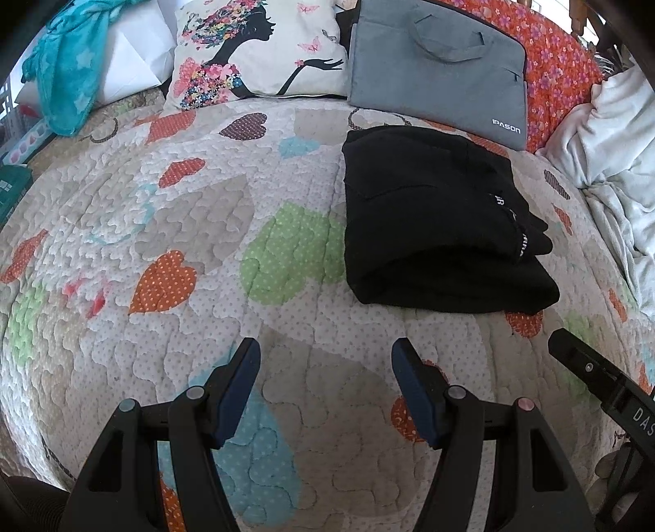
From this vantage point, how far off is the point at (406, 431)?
about 0.107m

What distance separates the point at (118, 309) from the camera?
about 0.136m

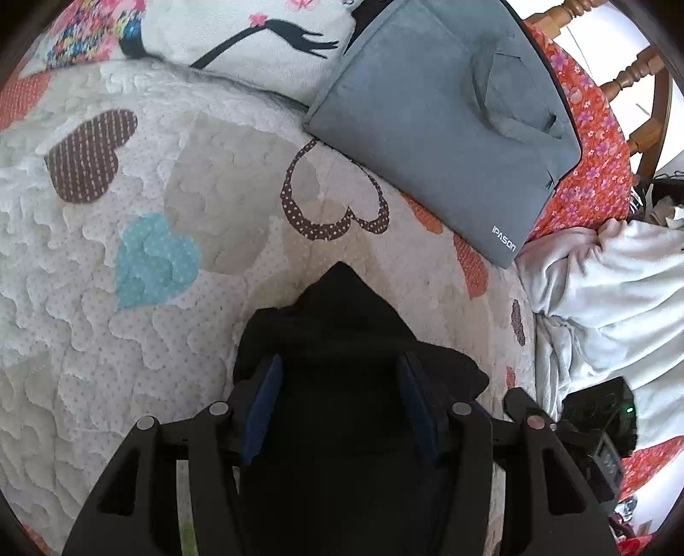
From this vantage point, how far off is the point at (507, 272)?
about 0.406m

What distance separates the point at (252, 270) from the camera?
about 0.145m

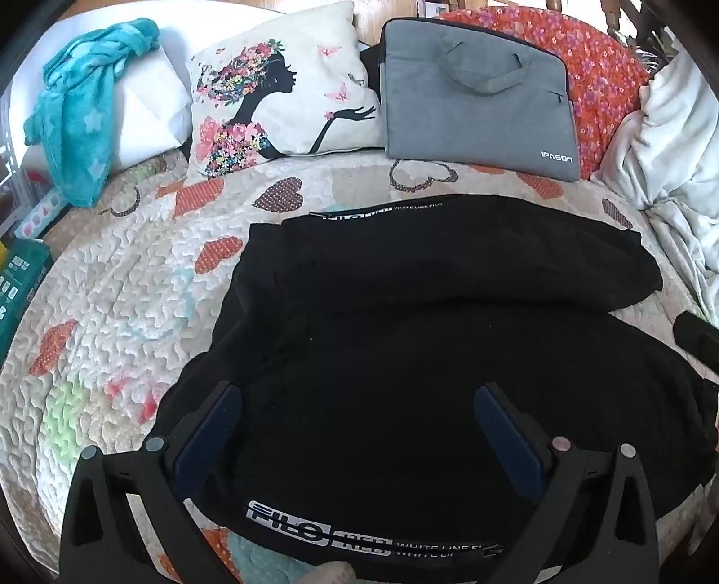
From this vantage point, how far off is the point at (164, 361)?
about 0.187m

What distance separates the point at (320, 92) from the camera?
about 0.343m

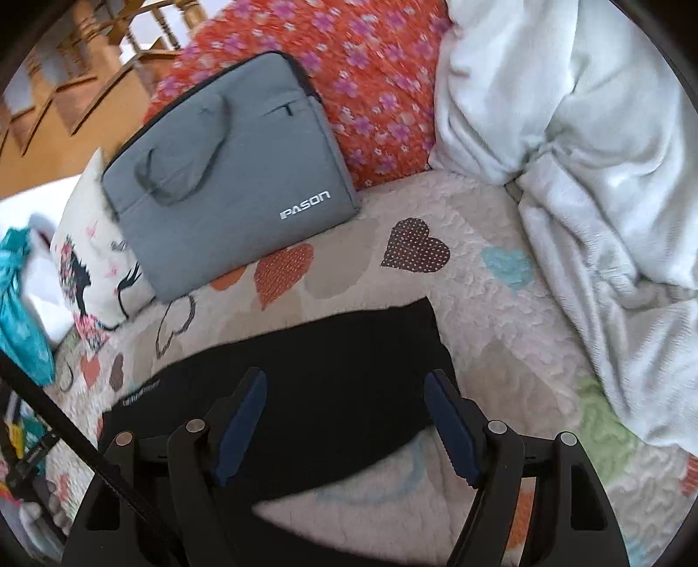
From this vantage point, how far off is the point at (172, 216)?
about 0.334m

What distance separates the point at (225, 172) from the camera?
about 0.313m

